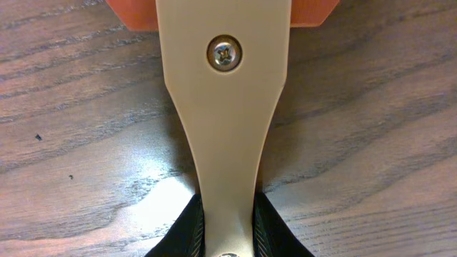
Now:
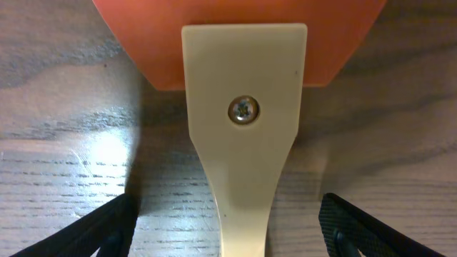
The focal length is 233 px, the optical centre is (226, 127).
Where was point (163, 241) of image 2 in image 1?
out of view
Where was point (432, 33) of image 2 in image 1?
out of view
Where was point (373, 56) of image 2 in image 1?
[450, 90]
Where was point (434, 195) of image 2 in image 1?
out of view
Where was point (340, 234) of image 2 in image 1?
on the gripper
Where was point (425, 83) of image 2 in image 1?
out of view
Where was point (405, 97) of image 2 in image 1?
out of view
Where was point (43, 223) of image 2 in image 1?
out of view
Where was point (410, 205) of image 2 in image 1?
out of view
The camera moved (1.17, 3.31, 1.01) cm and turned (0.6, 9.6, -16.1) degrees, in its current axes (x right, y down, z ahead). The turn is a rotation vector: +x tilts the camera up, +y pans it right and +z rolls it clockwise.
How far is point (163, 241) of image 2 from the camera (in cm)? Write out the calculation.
In image 1: out of view, so can't triangulate
Estimated depth ≈ 10.5 cm
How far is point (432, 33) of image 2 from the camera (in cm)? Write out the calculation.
In image 1: out of view, so can't triangulate
Estimated depth ≈ 8.0 cm
